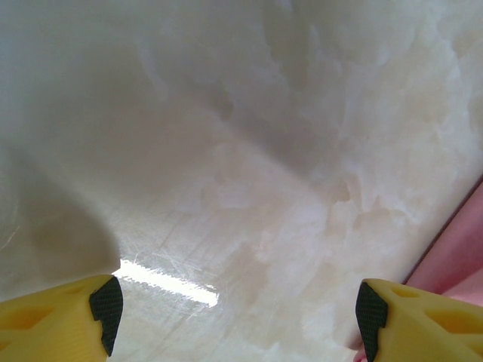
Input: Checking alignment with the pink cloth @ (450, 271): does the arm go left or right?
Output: Right.
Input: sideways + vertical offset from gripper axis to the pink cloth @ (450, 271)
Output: 4.7 in to the right, 1.8 in down.
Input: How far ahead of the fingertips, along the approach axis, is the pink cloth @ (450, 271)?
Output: Approximately 2.4 in.
